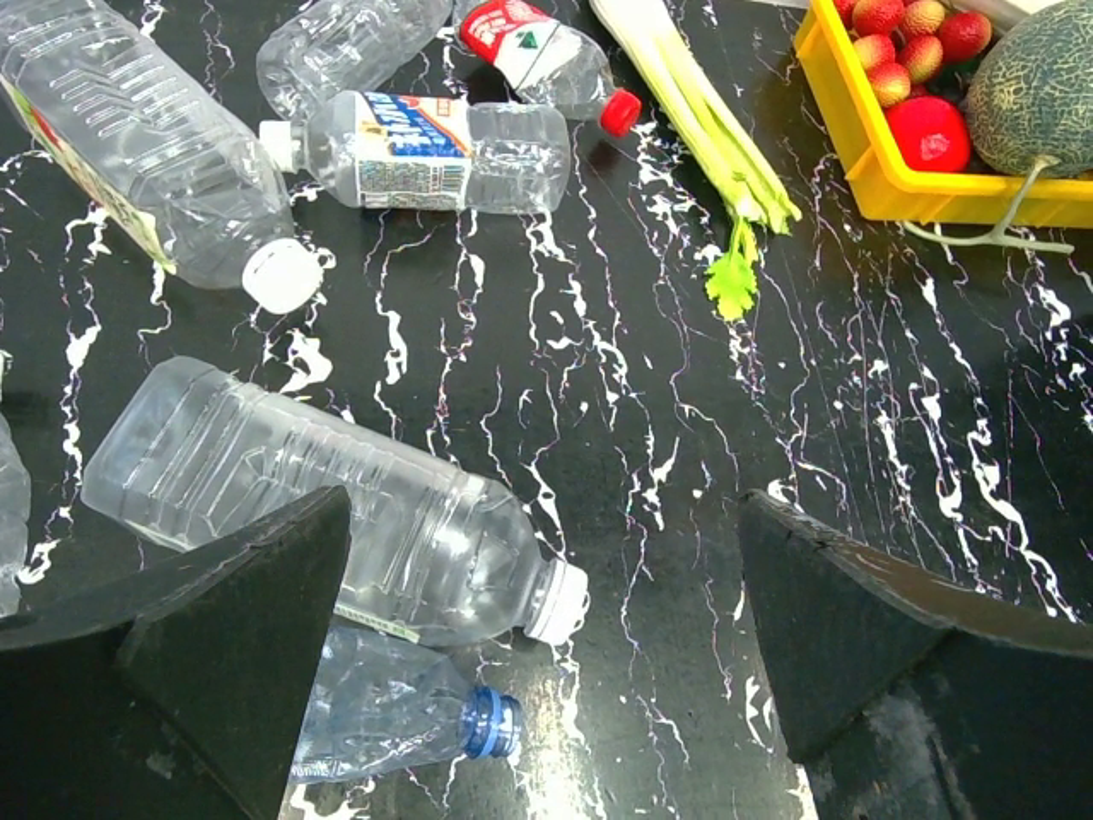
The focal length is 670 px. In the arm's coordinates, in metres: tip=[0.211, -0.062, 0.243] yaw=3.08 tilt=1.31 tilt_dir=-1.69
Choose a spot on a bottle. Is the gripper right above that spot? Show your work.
Bottle: pixel (134, 128)
Where the gripper would land: (468, 614)
Offset right in the picture ≈ -0.199 m
Offset up in the picture ≈ 0.248 m
Picture right, in the arm's axes = (cos(yaw), sin(yaw)) = (cos(3.08), sin(3.08)) = (-0.998, 0.062)
Picture up, in the arm's axes = (-sin(yaw), cos(yaw)) = (-0.062, -0.998)
Move = offset right · picture right + offset up · picture up = -0.199 · (-0.998, 0.062) + 0.248 · (-0.062, -0.998) = (0.183, -0.260) m
Target = tip + move = (0.211, -0.062) + (0.183, -0.260) = (0.394, -0.322) m
Length of the move = √(0.183² + (-0.260)²) = 0.318 m
Lined up (within 0.02 m)? 0.318 ≥ 0.02, so no
